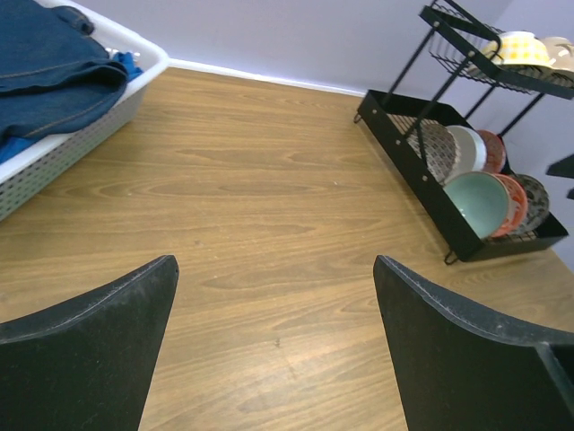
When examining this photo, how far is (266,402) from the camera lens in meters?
0.347

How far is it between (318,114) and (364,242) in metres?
0.328

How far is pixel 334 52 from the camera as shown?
2.570 feet

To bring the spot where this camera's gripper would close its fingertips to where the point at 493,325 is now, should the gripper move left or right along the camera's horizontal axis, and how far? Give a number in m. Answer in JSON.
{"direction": "right", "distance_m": 0.050}

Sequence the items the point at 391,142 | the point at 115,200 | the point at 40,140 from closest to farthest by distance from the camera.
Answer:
the point at 40,140 < the point at 115,200 < the point at 391,142

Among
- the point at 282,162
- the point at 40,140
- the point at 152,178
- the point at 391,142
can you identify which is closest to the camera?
the point at 40,140

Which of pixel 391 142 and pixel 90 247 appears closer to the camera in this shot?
pixel 90 247

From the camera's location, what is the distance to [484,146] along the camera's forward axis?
65.9 cm

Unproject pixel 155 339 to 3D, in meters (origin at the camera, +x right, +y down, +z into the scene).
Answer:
(-0.049, 0.044, 0.127)

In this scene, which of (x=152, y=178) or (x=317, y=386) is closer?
(x=317, y=386)

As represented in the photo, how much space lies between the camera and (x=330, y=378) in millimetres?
387

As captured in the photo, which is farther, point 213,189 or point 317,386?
point 213,189

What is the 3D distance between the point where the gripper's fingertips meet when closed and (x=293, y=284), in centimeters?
30.6

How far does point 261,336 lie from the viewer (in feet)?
1.275

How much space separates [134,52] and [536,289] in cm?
77.0

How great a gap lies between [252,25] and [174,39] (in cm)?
14.9

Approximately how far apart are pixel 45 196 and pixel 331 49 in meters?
0.634

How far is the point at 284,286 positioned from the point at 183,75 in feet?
1.479

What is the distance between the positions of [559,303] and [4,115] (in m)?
0.842

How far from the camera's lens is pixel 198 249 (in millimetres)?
429

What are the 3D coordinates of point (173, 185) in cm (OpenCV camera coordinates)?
(-15.7, -4.7, 47.6)

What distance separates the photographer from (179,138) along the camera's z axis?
1.767 ft

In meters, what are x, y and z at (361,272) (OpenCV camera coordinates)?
(0.104, 0.075, 0.503)

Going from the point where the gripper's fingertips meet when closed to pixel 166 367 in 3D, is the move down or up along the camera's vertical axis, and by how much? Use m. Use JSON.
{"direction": "down", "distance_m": 0.123}

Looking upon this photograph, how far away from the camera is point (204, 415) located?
32.0 cm

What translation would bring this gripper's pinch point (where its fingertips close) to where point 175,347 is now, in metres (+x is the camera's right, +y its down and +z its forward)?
(-0.107, 0.108, 0.199)

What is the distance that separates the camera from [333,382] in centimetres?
38.6
